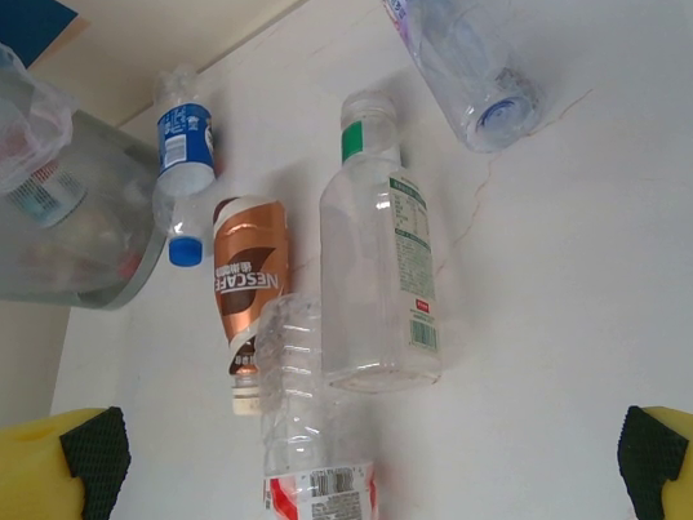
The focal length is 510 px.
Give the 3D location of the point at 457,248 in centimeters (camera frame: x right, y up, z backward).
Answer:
(7.1, 0.8, -32.3)

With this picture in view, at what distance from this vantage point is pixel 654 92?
26.4 centimetres

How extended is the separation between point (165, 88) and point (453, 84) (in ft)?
1.230

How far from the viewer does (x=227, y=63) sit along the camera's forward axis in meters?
0.590

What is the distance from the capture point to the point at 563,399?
0.258m

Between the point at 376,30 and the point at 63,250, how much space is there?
14.47 inches

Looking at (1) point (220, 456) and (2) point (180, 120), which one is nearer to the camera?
(1) point (220, 456)

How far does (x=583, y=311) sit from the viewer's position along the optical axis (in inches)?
10.30

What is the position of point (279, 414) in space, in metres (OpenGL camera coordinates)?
(-0.040, -0.092, -0.304)

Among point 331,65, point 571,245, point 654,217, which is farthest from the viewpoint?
point 331,65

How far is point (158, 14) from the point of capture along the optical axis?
22.82 inches

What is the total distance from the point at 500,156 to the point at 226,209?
0.682ft

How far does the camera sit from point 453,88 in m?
0.297

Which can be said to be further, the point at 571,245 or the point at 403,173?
the point at 403,173

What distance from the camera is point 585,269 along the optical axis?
26.7cm

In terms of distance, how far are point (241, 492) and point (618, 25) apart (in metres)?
0.414

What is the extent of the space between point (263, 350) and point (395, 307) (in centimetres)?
10.0

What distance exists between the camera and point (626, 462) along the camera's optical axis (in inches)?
3.60

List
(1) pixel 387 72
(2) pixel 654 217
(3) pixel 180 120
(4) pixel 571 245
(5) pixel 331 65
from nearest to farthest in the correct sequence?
1. (2) pixel 654 217
2. (4) pixel 571 245
3. (1) pixel 387 72
4. (5) pixel 331 65
5. (3) pixel 180 120

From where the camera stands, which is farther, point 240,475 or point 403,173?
point 240,475

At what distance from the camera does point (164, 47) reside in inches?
24.72

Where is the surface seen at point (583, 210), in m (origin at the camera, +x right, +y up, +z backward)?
(0.131, 0.027, -0.274)

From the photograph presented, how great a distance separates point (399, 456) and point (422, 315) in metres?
0.097
